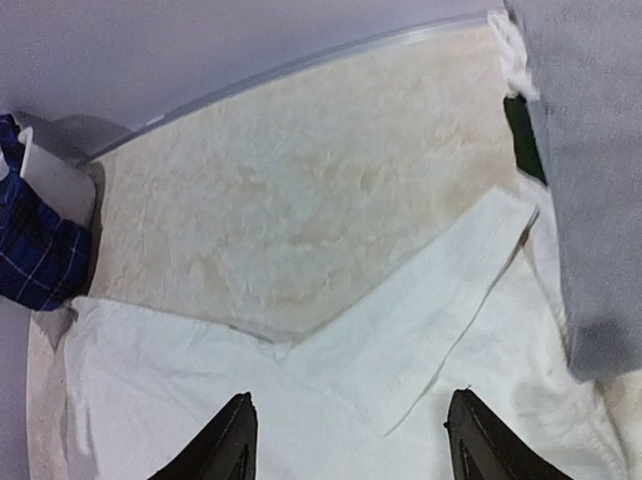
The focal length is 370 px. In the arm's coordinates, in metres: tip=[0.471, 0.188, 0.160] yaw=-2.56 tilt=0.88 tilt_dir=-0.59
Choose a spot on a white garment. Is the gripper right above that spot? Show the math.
White garment: at (511, 42)
Going straight down, the gripper lands at: (451, 374)
Error right in the image ≈ 0.082 m
Error up in the image ≈ 0.218 m
Image right, in the arm's axes = (cos(yaw), sin(yaw)) = (cos(-2.56), sin(-2.56)) = (-0.836, -0.549)
Image up, in the arm's axes = (-sin(yaw), cos(yaw)) = (0.549, -0.836)
Move = error right · image right + error up · image up = 0.082 · (-0.836, -0.549) + 0.218 · (0.549, -0.836) = (0.051, -0.227) m
Goal = tip + move = (0.471, 0.188) + (0.051, -0.227) = (0.522, -0.039) m
Length of the move = √(0.051² + (-0.227)²) = 0.233 m
Lined up (within 0.02 m)? 0.233 ≥ 0.02, so no
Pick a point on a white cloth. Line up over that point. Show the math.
White cloth: at (171, 369)
Going straight down, the gripper lands at: (451, 374)
Error right in the image ≈ -0.271 m
Error up in the image ≈ -0.006 m
Image right, in the arm's axes = (cos(yaw), sin(yaw)) = (cos(-2.56), sin(-2.56)) = (-0.836, -0.549)
Image up, in the arm's axes = (-sin(yaw), cos(yaw)) = (0.549, -0.836)
Move = error right · image right + error up · image up = -0.271 · (-0.836, -0.549) + (-0.006) · (0.549, -0.836) = (0.223, 0.154) m
Goal = tip + move = (0.471, 0.188) + (0.223, 0.154) = (0.694, 0.342) m
Length of the move = √(0.223² + 0.154²) = 0.271 m
Lined up before moving (within 0.02 m)? 0.271 ≥ 0.02, so no
